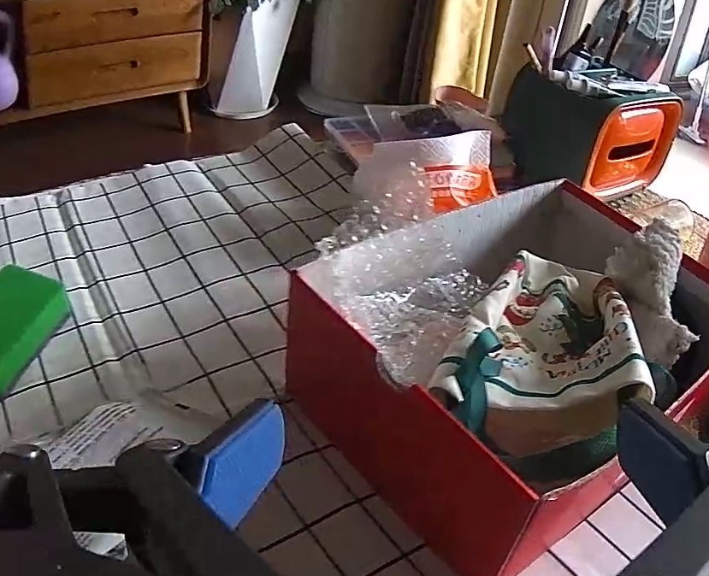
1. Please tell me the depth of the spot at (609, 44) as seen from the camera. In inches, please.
73.0 in
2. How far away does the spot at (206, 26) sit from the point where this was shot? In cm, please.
154.9 cm
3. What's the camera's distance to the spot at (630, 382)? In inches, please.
11.9 in
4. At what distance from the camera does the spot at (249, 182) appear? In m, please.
0.646 m
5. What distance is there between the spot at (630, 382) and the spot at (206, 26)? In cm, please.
154.0 cm
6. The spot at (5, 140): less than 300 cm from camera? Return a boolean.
true
